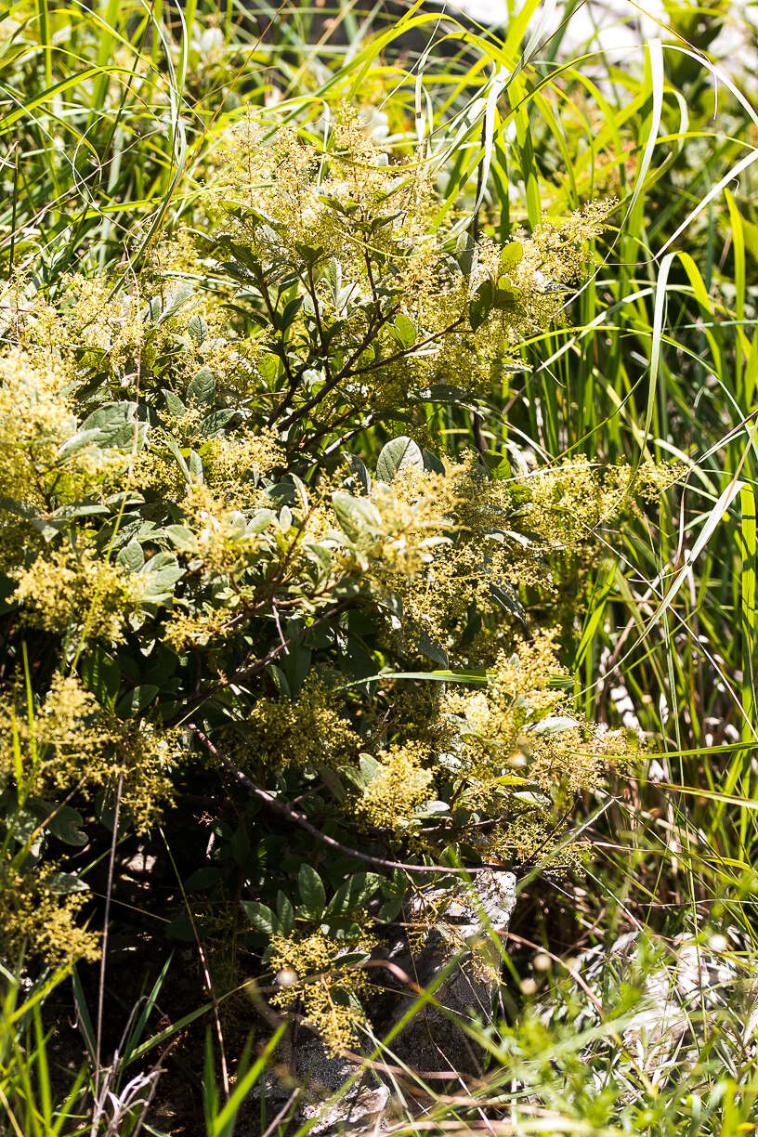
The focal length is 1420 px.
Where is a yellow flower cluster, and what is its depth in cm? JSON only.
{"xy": [325, 198], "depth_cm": 112.7}
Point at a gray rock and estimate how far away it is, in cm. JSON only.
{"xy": [433, 1029], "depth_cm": 122.3}
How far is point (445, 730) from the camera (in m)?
1.18
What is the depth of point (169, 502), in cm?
115.9
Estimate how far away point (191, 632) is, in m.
1.04
